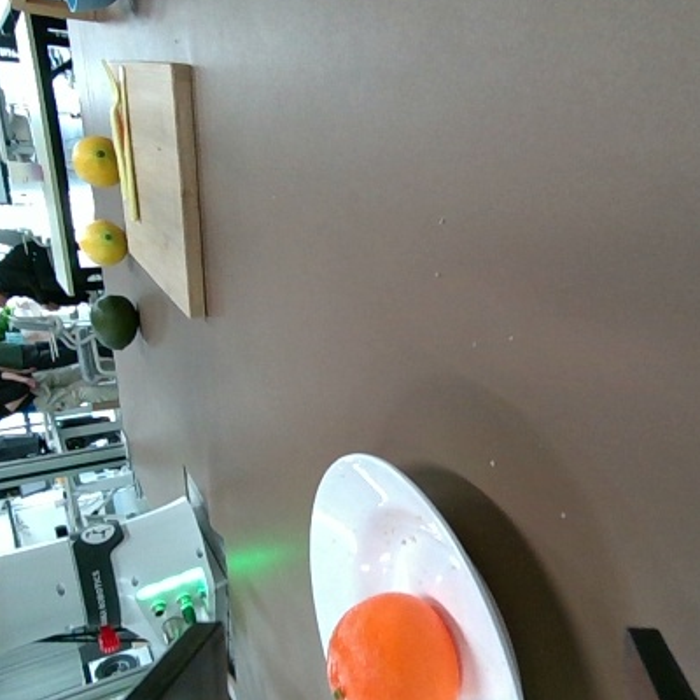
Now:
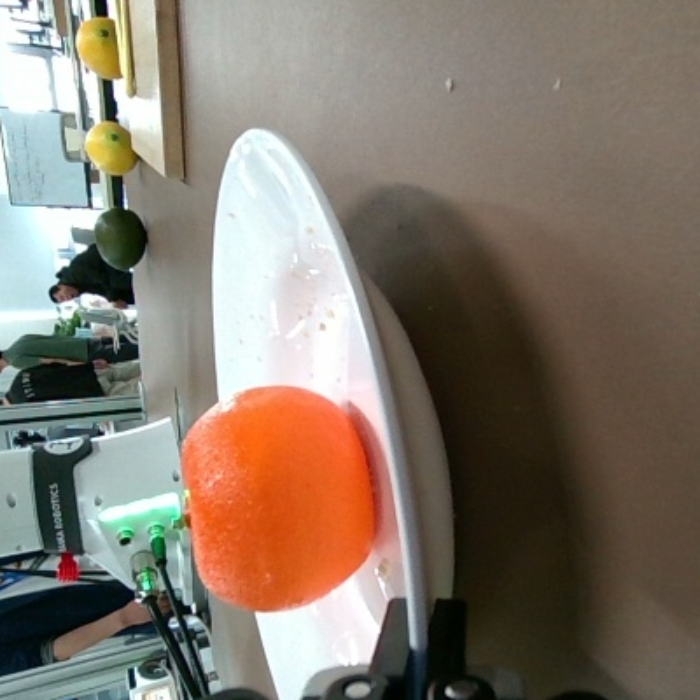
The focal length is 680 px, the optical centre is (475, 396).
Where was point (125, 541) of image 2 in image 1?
[159, 613]
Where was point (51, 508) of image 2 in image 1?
[95, 592]
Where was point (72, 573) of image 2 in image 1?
[112, 642]
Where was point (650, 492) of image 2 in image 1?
out of view
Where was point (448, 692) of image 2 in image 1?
on the gripper
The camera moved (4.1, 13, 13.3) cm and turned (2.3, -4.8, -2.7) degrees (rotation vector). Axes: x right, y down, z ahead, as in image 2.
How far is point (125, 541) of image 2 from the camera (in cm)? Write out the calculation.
Match in image 1: (159, 613)
Lens distortion: small
Corrected for the turn = (159, 613) rotated by (-2.3, 4.8, 2.7) degrees = (212, 622)
Shift in x = 212 − 125 = 87 px
Pixels from centre = 212 − 475 = -263 px
Depth = (focal length × move right − pixels from centre × move ahead) / shift = (680 × 4.1 − (-263) × 13.3) / 87 = (2788 − (-3497.9)) / 87 = 6285.9 / 87 = 72.3 cm
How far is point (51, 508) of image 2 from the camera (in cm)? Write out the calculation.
Match in image 1: (95, 592)
Lens distortion: small
Corrected for the turn = (95, 592) rotated by (-2.3, 4.8, 2.7) degrees = (154, 597)
Shift in x = 154 − 51 = 103 px
Pixels from centre = 154 − 475 = -321 px
Depth = (focal length × move right − pixels from centre × move ahead) / shift = (680 × 4.1 − (-321) × 13.3) / 103 = (2788 − (-4269.3)) / 103 = 7057.3 / 103 = 68.5 cm
